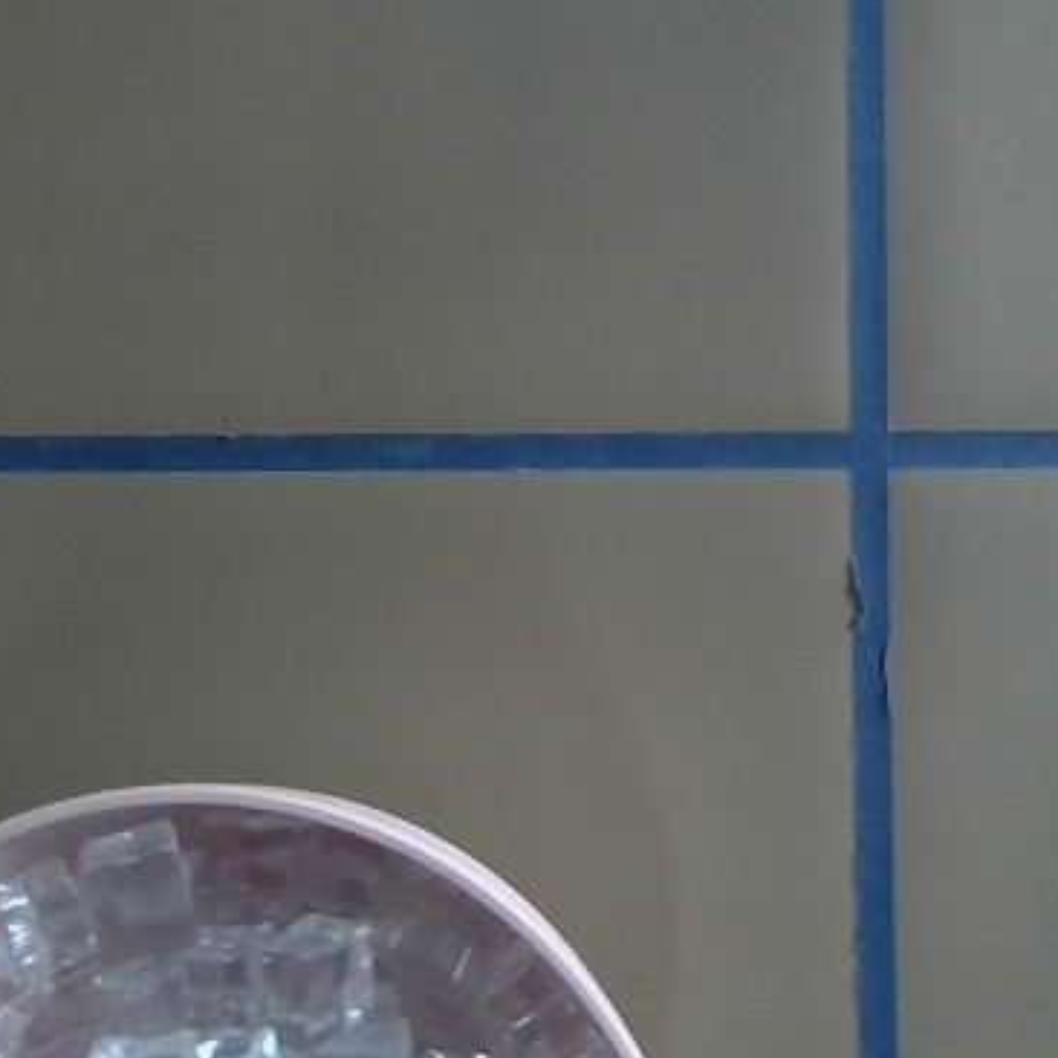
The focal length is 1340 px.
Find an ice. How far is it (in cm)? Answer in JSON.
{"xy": [137, 880], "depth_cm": 31.0}
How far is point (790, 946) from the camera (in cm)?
35.3
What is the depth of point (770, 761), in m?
0.355
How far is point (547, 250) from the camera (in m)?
0.363
